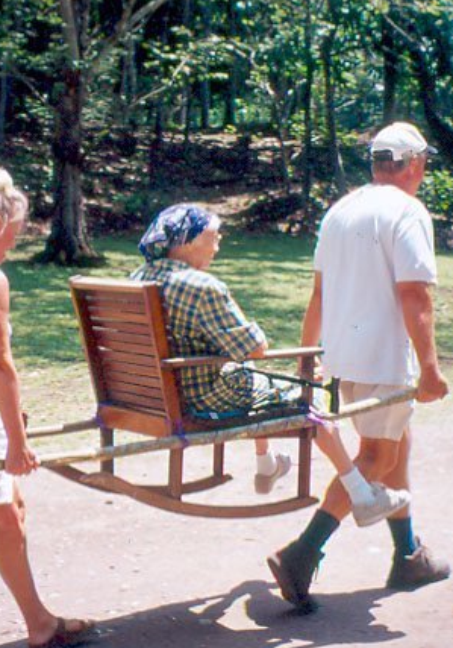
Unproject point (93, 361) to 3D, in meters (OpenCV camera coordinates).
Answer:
(-0.55, 0.16, 5.01)

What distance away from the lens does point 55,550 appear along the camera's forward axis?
18.4 feet

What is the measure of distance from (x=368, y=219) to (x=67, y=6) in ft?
47.5

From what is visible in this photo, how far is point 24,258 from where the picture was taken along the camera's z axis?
66.1 feet

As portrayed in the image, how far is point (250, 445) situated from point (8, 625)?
11.1 feet

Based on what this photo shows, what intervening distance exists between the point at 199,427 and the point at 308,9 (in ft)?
56.2

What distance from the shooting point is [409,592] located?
5.15 m

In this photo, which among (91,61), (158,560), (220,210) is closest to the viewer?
(158,560)

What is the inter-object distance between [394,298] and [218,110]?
38463 mm

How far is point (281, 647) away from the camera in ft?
15.0

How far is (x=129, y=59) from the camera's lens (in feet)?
94.8

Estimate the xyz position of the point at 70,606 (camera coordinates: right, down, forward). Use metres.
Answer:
(-0.63, 1.13, 4.96)

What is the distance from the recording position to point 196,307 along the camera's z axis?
4575 millimetres

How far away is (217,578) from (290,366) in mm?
6090

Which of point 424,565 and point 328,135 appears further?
point 328,135

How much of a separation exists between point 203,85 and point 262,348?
30207 mm

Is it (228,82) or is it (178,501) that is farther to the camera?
(228,82)

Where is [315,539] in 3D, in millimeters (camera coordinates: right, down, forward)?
(352, 847, 4887)

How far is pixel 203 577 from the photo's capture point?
17.5 feet

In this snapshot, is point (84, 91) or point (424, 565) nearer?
point (424, 565)

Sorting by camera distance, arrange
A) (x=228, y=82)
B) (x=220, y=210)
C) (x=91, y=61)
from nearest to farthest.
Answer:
(x=91, y=61), (x=220, y=210), (x=228, y=82)

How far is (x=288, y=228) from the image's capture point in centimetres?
2673

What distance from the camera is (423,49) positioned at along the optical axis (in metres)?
30.0
